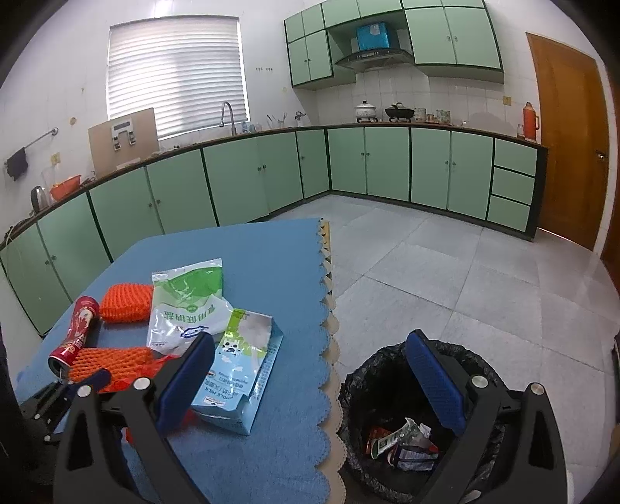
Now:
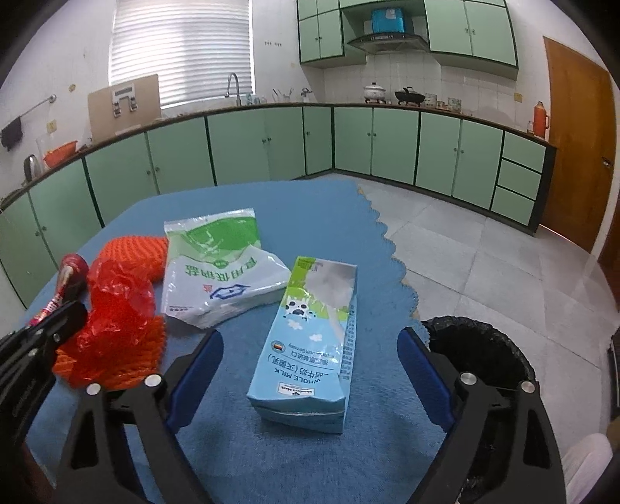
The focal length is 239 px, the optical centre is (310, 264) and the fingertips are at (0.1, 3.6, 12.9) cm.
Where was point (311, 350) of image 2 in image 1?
[233, 377]
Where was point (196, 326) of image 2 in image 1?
[169, 356]
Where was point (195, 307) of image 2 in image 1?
[169, 343]
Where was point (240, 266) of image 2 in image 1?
[204, 311]
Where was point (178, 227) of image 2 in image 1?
[163, 277]
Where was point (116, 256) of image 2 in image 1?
[116, 301]
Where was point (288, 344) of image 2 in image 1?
[218, 372]
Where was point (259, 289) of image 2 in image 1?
[214, 330]
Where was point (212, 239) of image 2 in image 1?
[188, 287]
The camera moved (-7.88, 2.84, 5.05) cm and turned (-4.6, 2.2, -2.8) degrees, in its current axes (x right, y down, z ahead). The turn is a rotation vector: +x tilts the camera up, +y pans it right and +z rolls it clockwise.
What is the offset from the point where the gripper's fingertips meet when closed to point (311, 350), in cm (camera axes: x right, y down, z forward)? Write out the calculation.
Same point in image 1: (233, 377)
Lens distortion: too large to triangulate
Depth by eye ≈ 13.7 cm
Right of the camera ≈ 0.1 cm
Down from the camera ≈ 5.2 cm
From the fingertips = (right, down, depth) - fingertips = (0.1, 5.2, 13.7) - (0.1, 3.6, 12.9) = (0.0, 1.6, 0.8) cm
Would closing now pinch that exact spot? maybe
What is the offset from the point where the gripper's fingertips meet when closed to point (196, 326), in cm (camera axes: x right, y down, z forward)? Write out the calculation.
Same point in image 1: (169, 356)
Lens distortion: too large to triangulate
Depth by eye ≈ 16.5 cm
Right of the camera ≈ -8.8 cm
Down from the camera ≈ 4.8 cm
From the fingertips = (right, down, depth) - fingertips = (-8.8, 4.8, 16.5) - (0.1, 3.6, 12.9) = (-8.9, 1.2, 3.6) cm
Would closing now pinch that exact spot? no
